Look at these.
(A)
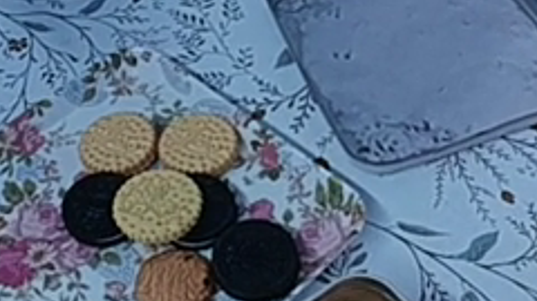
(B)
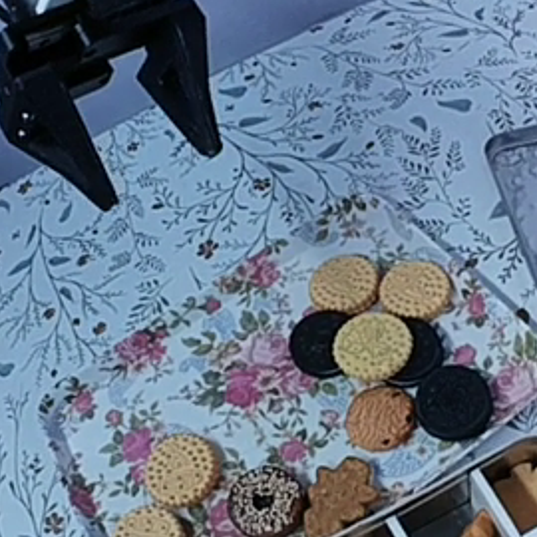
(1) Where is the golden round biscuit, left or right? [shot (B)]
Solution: Right
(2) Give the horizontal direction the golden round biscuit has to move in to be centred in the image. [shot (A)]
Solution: Right
